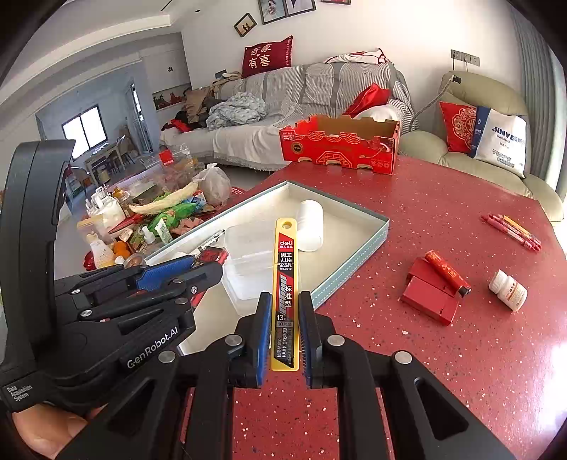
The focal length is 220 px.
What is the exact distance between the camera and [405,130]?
100.1cm

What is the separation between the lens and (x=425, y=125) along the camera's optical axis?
1192mm

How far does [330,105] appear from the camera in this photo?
4.816 feet

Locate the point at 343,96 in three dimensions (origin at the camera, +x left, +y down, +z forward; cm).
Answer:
(-45.2, -113.7, 138.0)

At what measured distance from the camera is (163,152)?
0.67m

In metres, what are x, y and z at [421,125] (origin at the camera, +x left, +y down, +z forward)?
(-1.025, -0.886, 1.236)

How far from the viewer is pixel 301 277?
25.7cm

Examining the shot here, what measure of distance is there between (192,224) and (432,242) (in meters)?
0.59

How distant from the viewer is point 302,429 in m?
0.13

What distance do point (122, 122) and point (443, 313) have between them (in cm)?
580.5

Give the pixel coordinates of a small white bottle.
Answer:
[509, 290]

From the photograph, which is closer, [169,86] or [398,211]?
[398,211]

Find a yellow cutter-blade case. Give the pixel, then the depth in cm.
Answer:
[284, 283], 12.4 cm

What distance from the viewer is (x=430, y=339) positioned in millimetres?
172

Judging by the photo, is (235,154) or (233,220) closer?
(233,220)

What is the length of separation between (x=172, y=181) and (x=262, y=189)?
20.08 inches

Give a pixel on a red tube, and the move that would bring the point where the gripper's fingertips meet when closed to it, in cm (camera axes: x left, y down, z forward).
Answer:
[447, 272], offset (-19.0, -0.1, 7.7)

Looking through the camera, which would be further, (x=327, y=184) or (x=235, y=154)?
(x=235, y=154)

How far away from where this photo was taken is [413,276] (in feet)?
0.73

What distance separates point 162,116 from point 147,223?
4.30 metres

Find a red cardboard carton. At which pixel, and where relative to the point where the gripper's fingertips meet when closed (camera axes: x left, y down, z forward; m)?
[340,145], offset (-0.127, -0.263, 0.334)
